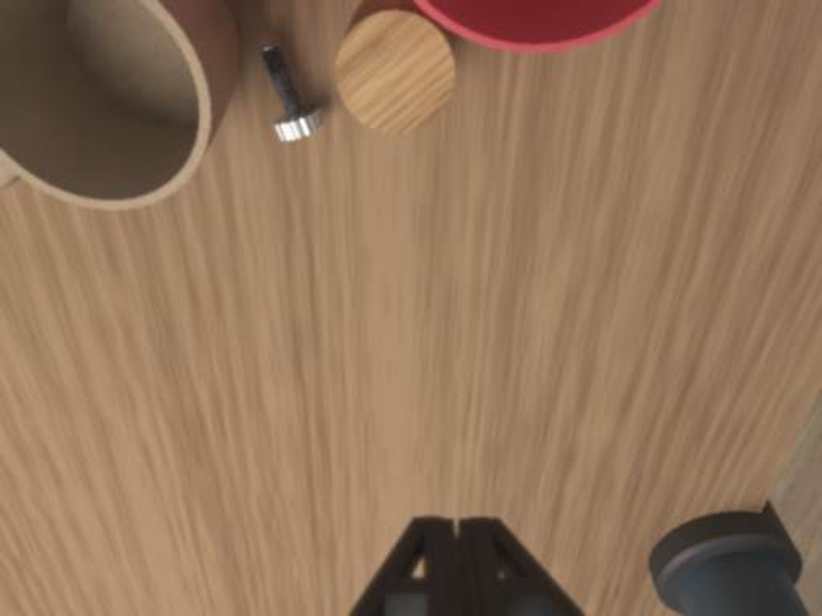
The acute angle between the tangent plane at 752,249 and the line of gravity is 90°.
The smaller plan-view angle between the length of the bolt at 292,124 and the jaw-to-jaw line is 72°.
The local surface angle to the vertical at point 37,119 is 4°.
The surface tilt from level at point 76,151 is 86°.
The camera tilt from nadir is 34°.
